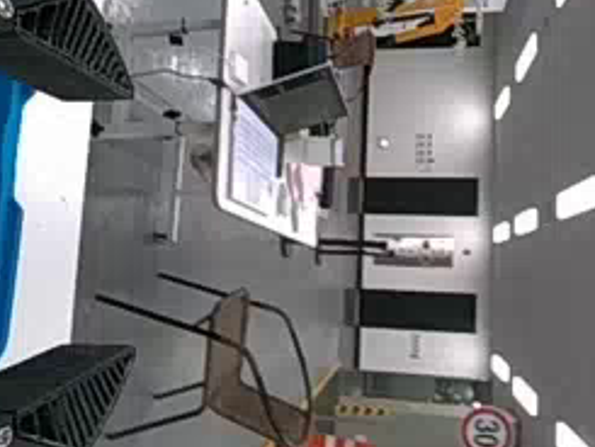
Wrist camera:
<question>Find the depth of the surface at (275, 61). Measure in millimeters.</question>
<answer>1553 mm</answer>
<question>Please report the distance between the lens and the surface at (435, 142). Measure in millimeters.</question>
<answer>8616 mm</answer>
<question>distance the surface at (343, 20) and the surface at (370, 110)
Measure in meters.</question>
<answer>2.584 m</answer>
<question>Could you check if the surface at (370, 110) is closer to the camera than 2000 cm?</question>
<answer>yes</answer>
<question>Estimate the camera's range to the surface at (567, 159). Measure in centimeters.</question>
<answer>542.1 cm</answer>
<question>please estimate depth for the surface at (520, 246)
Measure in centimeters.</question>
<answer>735.1 cm</answer>
